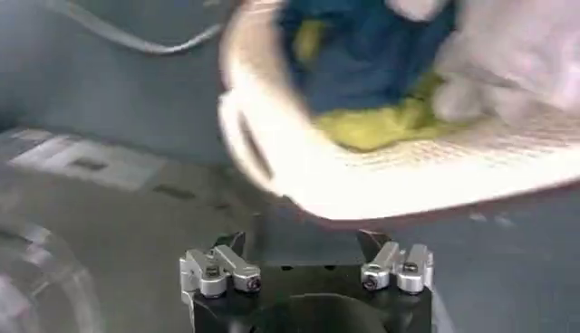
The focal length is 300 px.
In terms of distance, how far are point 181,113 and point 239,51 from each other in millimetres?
320

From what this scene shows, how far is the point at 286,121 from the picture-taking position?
38.7 centimetres

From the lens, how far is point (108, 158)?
1.944 feet

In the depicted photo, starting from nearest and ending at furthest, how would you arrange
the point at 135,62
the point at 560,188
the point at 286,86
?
the point at 560,188, the point at 286,86, the point at 135,62

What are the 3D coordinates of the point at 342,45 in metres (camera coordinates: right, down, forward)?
(0.061, -0.148, 0.353)

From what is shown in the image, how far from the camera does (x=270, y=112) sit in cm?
35.3

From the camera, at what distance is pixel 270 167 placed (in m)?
0.349

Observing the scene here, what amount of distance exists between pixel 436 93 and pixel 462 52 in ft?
0.186

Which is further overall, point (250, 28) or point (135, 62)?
point (135, 62)

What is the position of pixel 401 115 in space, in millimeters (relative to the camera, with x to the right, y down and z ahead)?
(149, -74, 400)

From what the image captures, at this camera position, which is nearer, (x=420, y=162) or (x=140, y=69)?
(x=420, y=162)

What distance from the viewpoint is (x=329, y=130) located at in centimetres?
43.8

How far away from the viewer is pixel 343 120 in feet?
1.387

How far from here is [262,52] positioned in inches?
13.32

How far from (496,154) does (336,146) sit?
0.652ft

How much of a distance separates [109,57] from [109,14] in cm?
7.5

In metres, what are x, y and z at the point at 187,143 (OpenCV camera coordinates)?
(-0.209, -0.054, 0.604)

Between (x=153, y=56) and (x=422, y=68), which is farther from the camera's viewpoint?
(x=153, y=56)

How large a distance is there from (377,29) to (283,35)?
111 mm

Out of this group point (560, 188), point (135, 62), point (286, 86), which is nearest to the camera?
point (560, 188)

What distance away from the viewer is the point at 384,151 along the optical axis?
42.7 cm

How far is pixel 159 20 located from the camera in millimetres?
504

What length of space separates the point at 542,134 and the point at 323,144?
25.4cm
